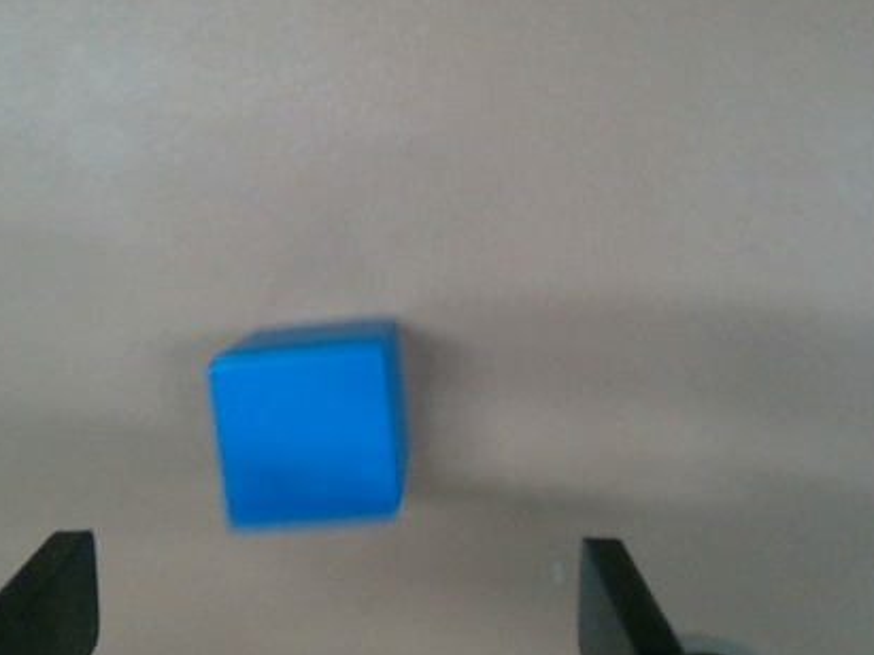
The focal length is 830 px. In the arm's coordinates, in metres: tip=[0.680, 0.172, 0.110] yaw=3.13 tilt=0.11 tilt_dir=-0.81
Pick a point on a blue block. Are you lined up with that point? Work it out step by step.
Blue block: at (307, 402)
Going straight down, the gripper lands at: (376, 467)
Offset right in the image ≈ -0.019 m
Offset up in the image ≈ 0.018 m
Image right, in the arm's axes = (cos(yaw), sin(yaw)) = (cos(3.13), sin(3.13)) = (-1.000, 0.012)
Image up, in the arm's axes = (-sin(yaw), cos(yaw)) = (-0.012, -1.000)
Move = offset right × image right + offset up × image up = -0.019 × (-1.000, 0.012) + 0.018 × (-0.012, -1.000) = (0.019, -0.018) m
Goal = tip + move = (0.680, 0.172) + (0.019, -0.018) = (0.699, 0.154) m
Distance to move = √(0.019² + (-0.018)²) = 0.026 m
Lined up (within 0.02 m)? 0.026 ≥ 0.02, so no
